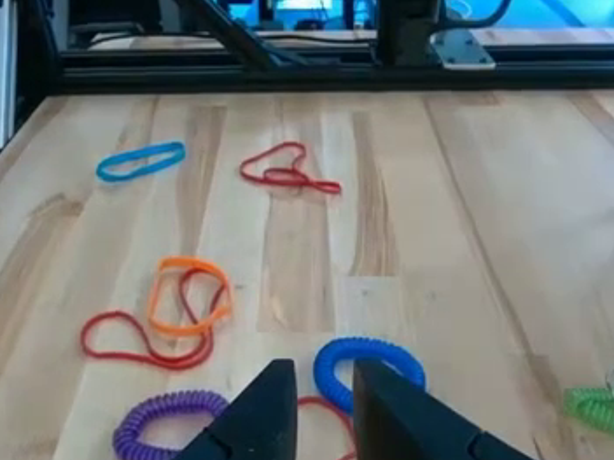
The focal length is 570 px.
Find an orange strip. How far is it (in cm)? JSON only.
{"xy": [175, 261], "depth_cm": 36.0}
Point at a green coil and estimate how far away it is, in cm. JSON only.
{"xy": [592, 404], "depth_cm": 27.2}
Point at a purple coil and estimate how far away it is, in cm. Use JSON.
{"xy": [181, 403], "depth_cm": 27.9}
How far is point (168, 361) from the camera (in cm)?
30.1
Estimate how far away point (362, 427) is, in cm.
9.8
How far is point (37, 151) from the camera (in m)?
0.48
